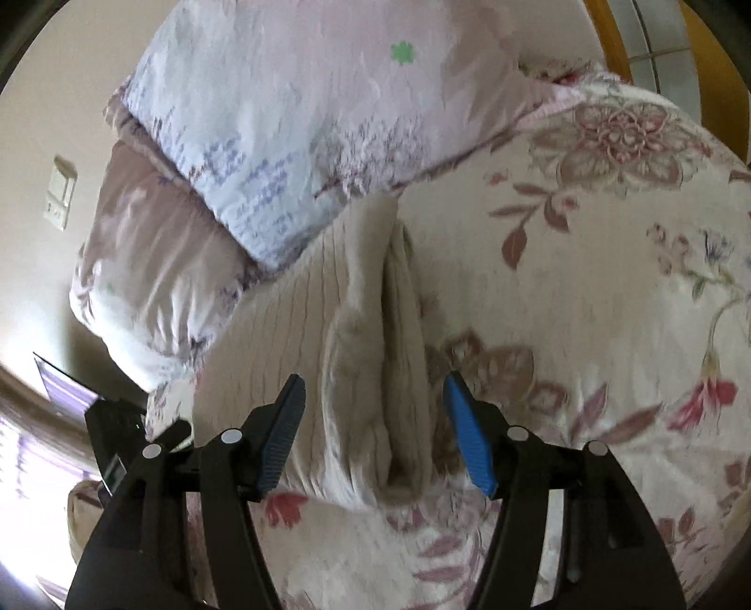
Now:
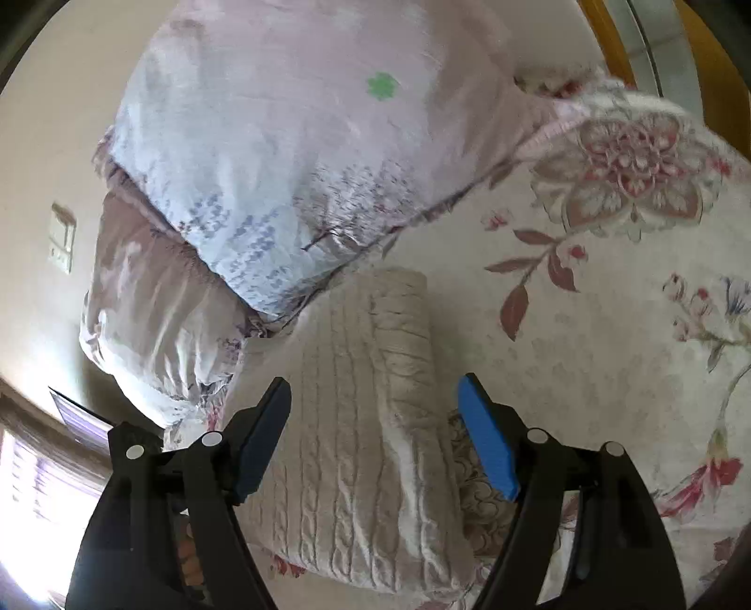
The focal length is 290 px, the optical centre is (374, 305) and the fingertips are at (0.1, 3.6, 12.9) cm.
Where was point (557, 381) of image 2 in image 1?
[556, 303]
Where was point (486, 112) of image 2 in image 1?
[492, 86]
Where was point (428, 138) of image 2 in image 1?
[440, 102]
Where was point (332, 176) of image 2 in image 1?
[349, 128]
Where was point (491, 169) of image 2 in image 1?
[493, 137]
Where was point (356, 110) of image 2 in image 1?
[378, 71]
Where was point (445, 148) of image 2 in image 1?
[454, 112]
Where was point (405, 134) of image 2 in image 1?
[420, 96]
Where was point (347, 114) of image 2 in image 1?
[370, 73]
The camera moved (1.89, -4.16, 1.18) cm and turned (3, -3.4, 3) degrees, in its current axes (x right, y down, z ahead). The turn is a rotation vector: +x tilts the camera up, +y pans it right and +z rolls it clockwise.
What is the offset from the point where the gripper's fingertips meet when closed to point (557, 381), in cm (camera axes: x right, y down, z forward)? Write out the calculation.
Match in image 1: (556, 303)
Lens distortion: too large to triangulate
Depth ≈ 13.2 cm
Right of the camera ≈ 10.0 cm
Down from the camera ≈ 4.2 cm
Offset = (right, down, depth) - fingertips = (10.0, 4.2, 13.2) - (0.1, 3.6, 12.9) = (9.9, 0.6, 0.3) cm
Would closing now pinch that exact spot? no
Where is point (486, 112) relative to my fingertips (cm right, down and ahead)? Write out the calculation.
Match in image 1: (492, 86)
Lens distortion: too large to triangulate
Depth ≈ 20.0 cm
Right of the camera ≈ 9.9 cm
Down from the camera ≈ -17.0 cm
Offset = (right, down, depth) - fingertips = (9.9, -17.0, 20.0) - (0.1, 3.6, 12.9) = (9.8, -20.6, 7.1) cm
Would closing now pinch that exact spot? no
